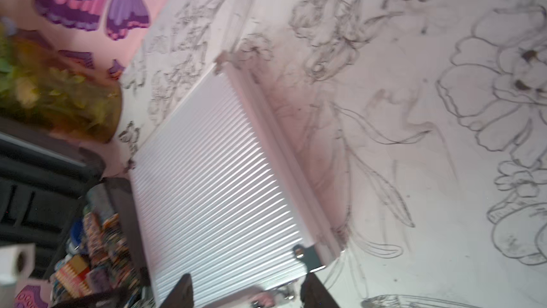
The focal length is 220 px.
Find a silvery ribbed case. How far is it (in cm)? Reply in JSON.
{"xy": [228, 206], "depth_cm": 19.7}
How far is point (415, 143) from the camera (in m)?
0.174
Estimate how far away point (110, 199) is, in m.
0.358
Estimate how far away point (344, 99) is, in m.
0.208
